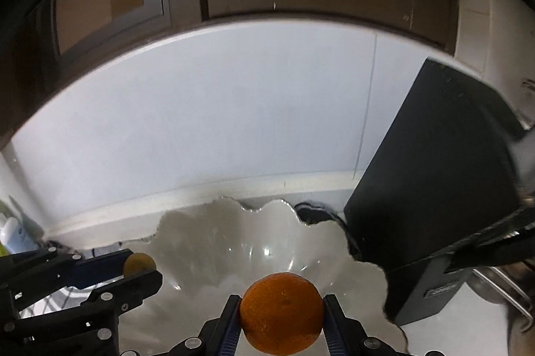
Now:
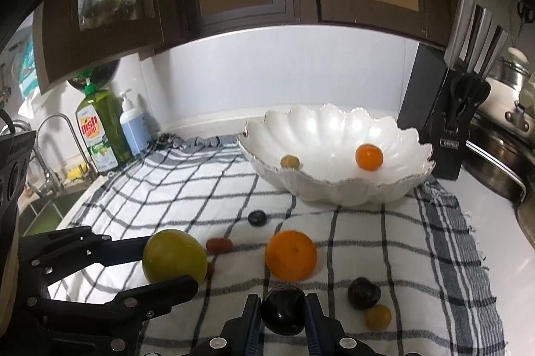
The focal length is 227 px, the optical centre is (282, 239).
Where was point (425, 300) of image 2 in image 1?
out of view
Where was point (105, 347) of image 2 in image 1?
on the gripper
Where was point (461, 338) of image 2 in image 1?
out of view
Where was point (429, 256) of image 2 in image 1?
out of view
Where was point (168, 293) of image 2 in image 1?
on the gripper
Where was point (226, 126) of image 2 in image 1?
[100, 231]
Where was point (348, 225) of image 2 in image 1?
out of view
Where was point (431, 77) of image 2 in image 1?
[453, 180]
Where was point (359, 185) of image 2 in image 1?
out of view
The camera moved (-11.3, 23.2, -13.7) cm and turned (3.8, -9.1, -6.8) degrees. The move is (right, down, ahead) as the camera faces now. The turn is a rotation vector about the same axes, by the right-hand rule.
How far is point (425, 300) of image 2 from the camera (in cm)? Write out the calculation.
Same point in image 1: out of view, so can't triangulate
Estimated depth ≈ 18.1 cm
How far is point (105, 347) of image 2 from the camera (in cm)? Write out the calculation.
Same point in image 1: it moves with the camera, so can't triangulate
Estimated depth ≈ 6.4 cm
